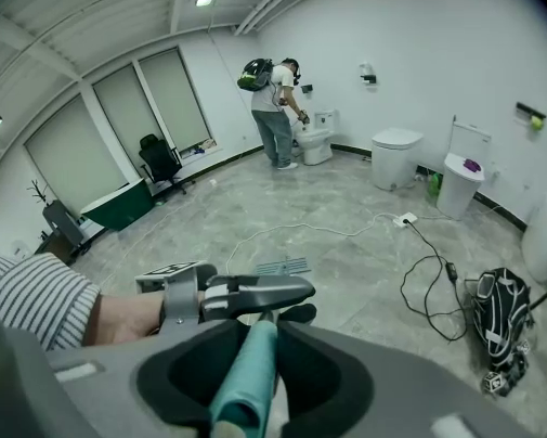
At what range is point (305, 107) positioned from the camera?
2.79 m

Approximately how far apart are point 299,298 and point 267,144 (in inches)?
92.43

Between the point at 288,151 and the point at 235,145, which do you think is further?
the point at 235,145

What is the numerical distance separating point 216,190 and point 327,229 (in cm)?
172.0

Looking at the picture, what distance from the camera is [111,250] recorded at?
1.69m

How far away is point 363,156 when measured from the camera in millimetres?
2294

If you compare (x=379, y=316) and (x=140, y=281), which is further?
(x=379, y=316)

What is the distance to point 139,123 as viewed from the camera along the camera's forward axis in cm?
225.2

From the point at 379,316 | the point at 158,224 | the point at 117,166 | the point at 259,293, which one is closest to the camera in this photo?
the point at 259,293

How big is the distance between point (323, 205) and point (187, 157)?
9.110 ft

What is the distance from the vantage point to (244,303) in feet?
0.45

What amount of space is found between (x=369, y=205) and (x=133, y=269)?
2.34m

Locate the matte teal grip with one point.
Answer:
(243,393)

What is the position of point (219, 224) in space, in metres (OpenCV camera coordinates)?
(-0.530, 0.053, 1.553)

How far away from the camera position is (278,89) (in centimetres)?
165.5

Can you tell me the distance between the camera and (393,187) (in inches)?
56.96

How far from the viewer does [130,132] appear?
2228 millimetres

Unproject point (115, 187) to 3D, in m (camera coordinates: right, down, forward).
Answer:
(-2.982, -0.719, 2.335)
